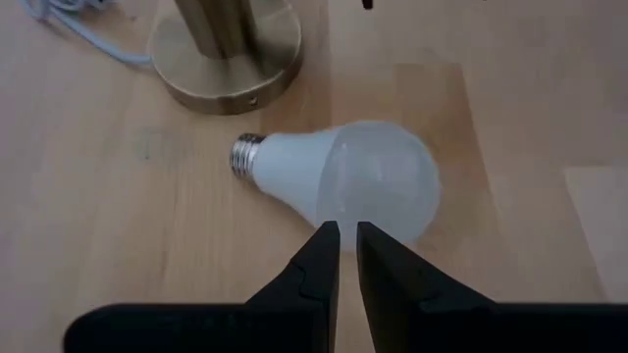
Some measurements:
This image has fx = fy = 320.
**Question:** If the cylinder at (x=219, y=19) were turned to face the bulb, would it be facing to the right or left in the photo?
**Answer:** right

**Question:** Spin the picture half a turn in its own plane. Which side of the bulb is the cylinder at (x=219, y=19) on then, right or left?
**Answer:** right

